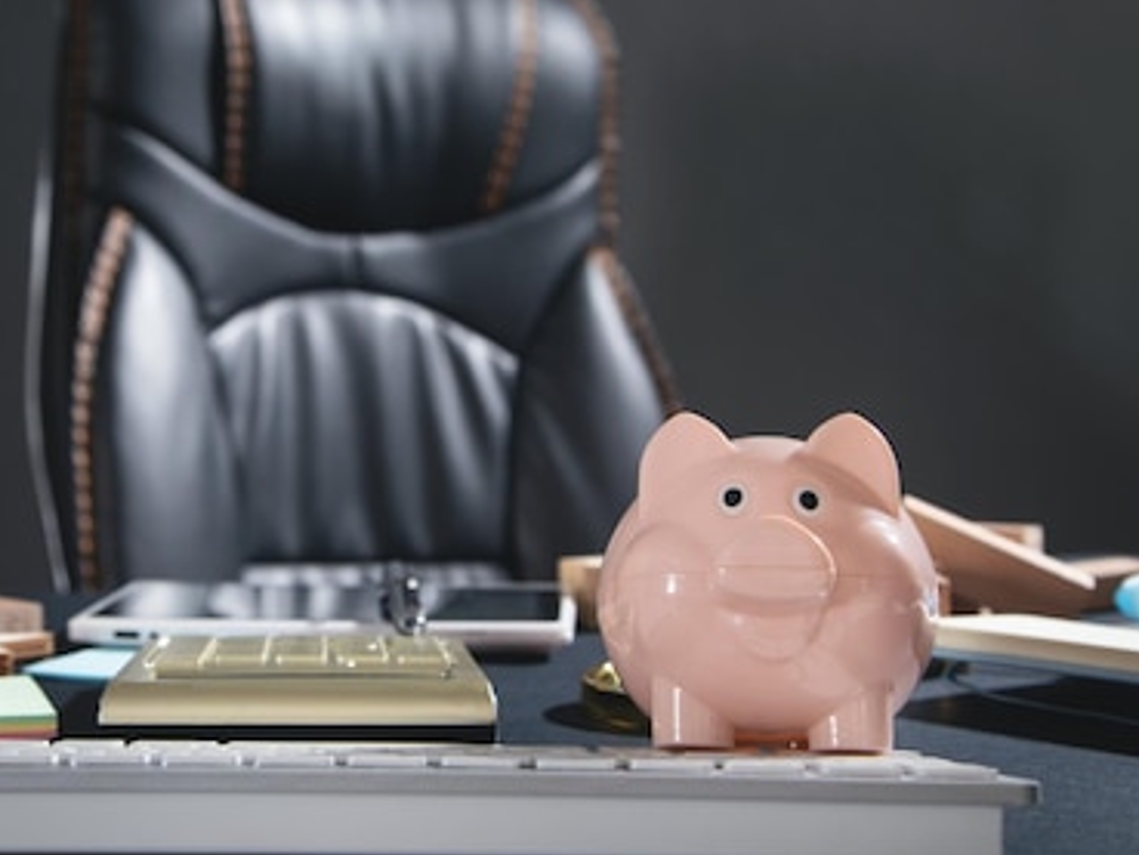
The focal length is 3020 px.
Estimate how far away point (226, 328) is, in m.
2.133
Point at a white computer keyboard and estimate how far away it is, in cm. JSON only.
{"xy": [347, 804], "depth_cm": 91.3}
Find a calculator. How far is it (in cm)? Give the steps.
Pixel: (304, 689)
Endpoints: (103, 689), (492, 689)
Size in the image = 492 - 103 = 389 px
Real size ≈ 13.9 cm
Distance from the camera = focal length × real size / size in the image = 3020 × 13.9 / 389 = 107.9 cm
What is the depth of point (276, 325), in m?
2.157
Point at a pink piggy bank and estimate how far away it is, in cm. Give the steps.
Pixel: (770, 591)
Endpoints: (696, 415), (822, 748)
Size in the image = √((822 - 696)² + (748 - 415)²) = 356 px
Real size ≈ 12.1 cm
Distance from the camera = focal length × real size / size in the image = 3020 × 12.1 / 356 = 102.6 cm
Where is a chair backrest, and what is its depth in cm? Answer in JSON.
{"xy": [328, 260], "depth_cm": 217.9}
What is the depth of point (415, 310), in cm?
221.4
